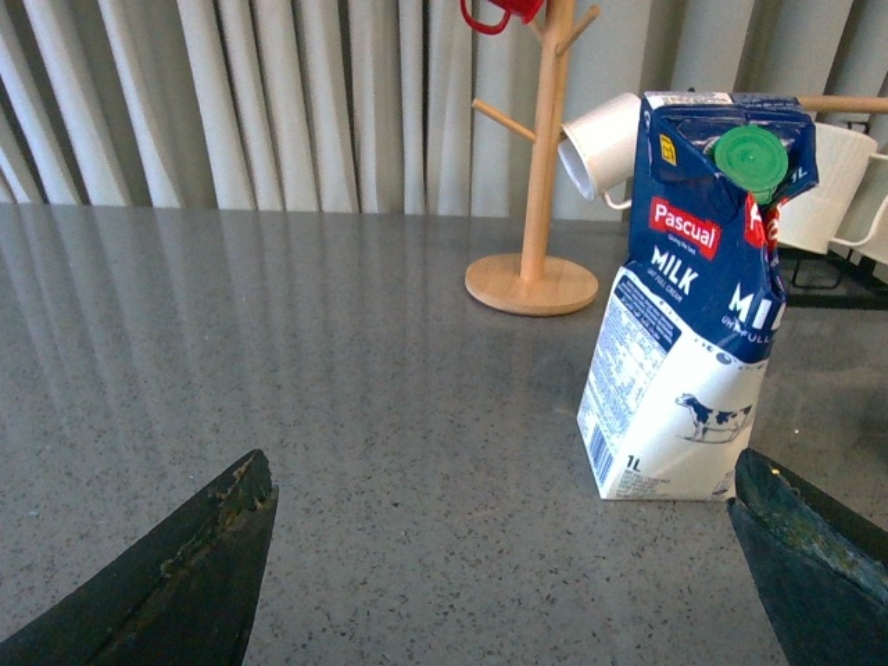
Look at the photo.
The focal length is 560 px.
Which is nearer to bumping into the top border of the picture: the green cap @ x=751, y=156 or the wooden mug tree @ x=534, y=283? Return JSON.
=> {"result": "the green cap"}
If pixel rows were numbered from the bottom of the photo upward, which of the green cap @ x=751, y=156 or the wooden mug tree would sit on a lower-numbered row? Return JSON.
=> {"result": "the wooden mug tree"}
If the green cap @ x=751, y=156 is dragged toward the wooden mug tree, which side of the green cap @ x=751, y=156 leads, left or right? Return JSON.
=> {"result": "left"}
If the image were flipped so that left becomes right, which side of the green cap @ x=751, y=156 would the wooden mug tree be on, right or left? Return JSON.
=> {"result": "right"}
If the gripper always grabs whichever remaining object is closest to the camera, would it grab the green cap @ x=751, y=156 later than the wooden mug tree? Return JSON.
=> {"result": "no"}
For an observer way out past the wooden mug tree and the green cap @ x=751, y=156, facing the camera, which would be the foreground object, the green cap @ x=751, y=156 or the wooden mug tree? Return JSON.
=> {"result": "the wooden mug tree"}
